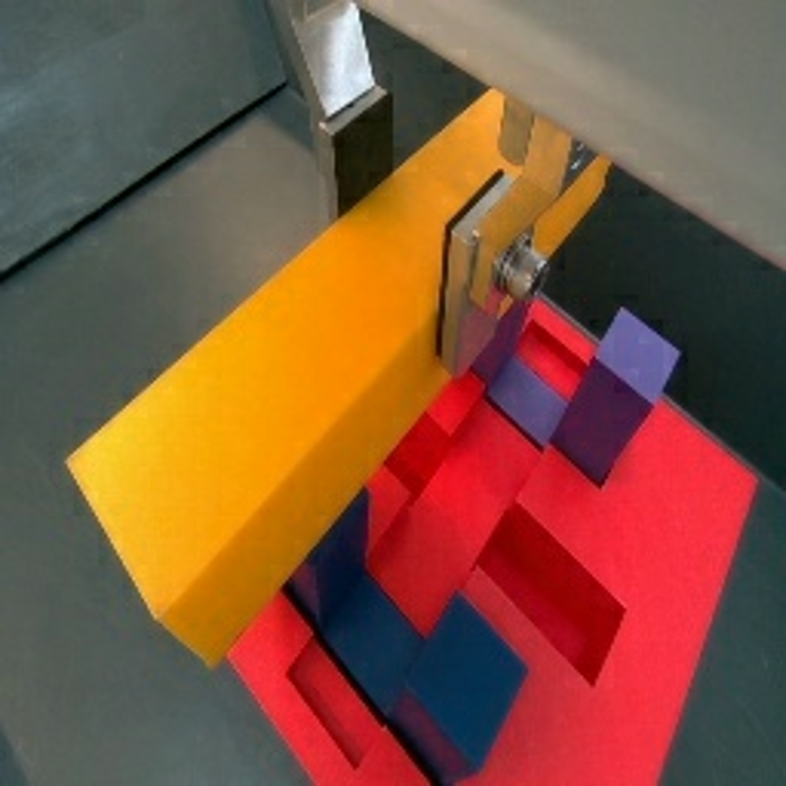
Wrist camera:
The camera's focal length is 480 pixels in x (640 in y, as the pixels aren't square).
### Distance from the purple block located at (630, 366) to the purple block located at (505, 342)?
2.5 in.

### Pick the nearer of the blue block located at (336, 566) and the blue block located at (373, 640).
The blue block located at (336, 566).

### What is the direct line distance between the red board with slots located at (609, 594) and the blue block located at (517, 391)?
3.7 in.

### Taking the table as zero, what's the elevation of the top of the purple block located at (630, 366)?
4.3 in.

